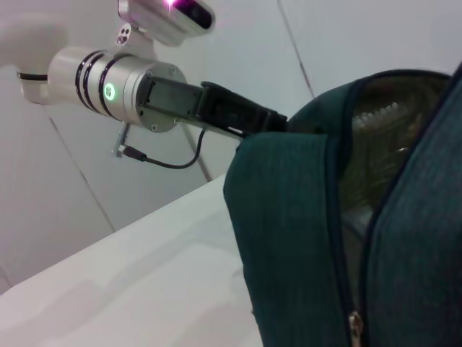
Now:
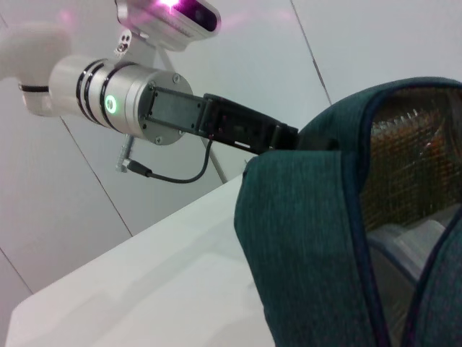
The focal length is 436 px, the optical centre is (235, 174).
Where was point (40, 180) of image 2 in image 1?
[25, 176]
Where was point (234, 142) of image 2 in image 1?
[228, 127]
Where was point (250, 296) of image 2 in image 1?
[235, 281]
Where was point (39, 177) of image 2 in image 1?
[24, 173]
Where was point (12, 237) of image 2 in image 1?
out of view
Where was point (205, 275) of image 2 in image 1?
[192, 263]
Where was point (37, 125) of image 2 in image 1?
[23, 120]
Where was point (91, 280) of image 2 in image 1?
[78, 270]
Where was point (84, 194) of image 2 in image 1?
[70, 190]
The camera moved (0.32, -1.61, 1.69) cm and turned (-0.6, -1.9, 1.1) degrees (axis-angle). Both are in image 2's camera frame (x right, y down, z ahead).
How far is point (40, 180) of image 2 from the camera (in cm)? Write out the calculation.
Same point in image 1: (25, 176)
Lens distortion: small
Without the rotation = (25, 176) rotated by (0.6, 1.9, -1.1) degrees = (43, 175)
Shift in y = 175 − 180 = -5 px, too small to triangulate
Depth by eye ≈ 146.2 cm
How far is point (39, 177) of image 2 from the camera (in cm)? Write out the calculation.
Same point in image 1: (24, 173)
Lens distortion: small
Without the rotation = (24, 173) rotated by (0.6, 1.9, -1.1) degrees = (42, 172)
Shift in y = 172 − 177 = -5 px, too small to triangulate
Depth by eye ≈ 146.0 cm
